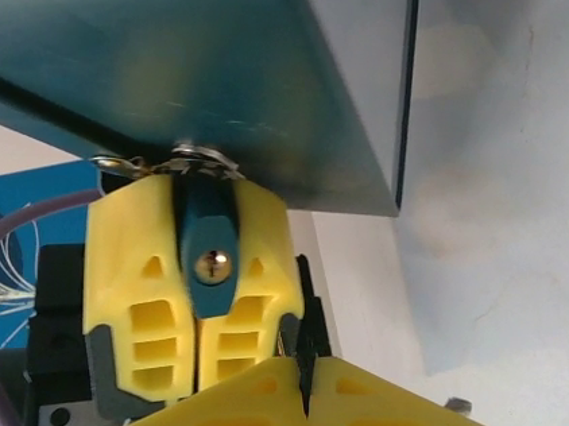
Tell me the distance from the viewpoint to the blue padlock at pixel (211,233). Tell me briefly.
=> The depth of the blue padlock at pixel (211,233) is 4.3 inches.
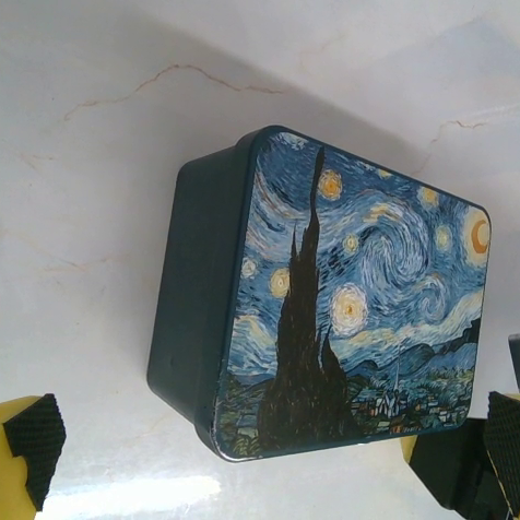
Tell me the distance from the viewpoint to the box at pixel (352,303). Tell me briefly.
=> The depth of the box at pixel (352,303) is 7.5 inches.
